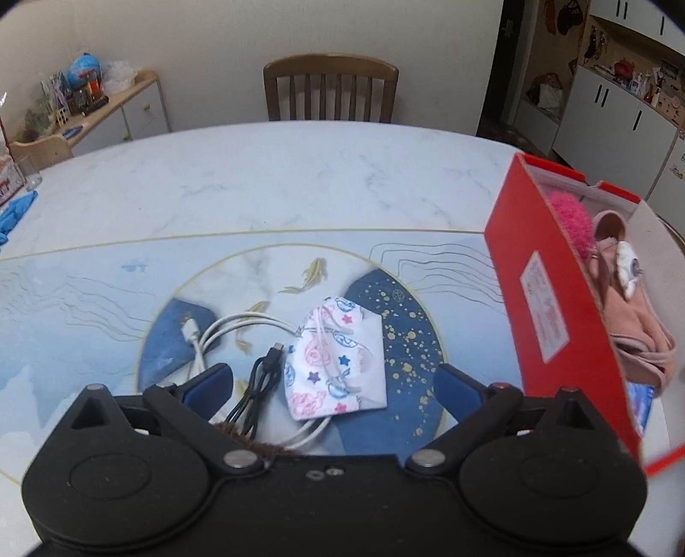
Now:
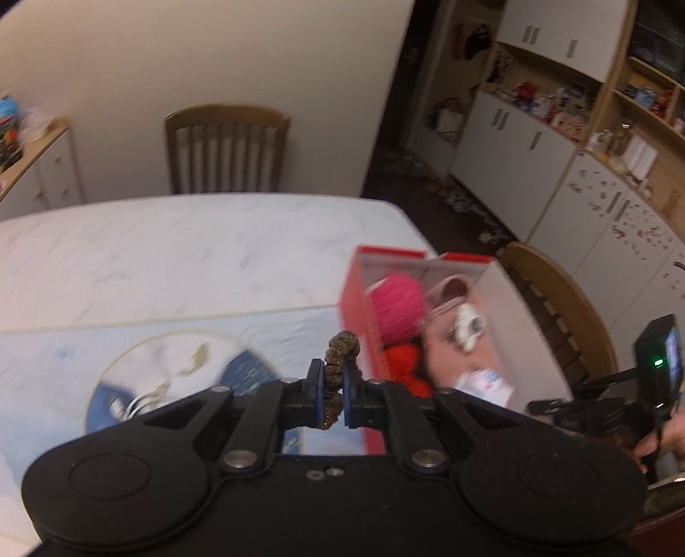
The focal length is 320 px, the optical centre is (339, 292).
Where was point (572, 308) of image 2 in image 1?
out of view
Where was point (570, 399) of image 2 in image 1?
out of view
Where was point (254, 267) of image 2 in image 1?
[382, 185]
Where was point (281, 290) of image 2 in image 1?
[416, 210]
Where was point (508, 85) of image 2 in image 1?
[605, 62]
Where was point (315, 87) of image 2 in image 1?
[420, 43]
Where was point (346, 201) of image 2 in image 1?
[474, 139]
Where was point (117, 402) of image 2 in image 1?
[190, 323]
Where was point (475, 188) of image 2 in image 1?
[579, 167]
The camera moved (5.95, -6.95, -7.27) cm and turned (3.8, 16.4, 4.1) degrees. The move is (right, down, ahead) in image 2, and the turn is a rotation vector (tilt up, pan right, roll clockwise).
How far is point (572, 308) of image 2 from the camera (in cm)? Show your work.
Match in image 1: out of view, so can't triangulate
Depth by eye ≈ 56.2 cm
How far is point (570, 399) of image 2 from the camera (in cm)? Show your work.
Match in image 1: out of view, so can't triangulate
Depth by eye ≈ 26.1 cm
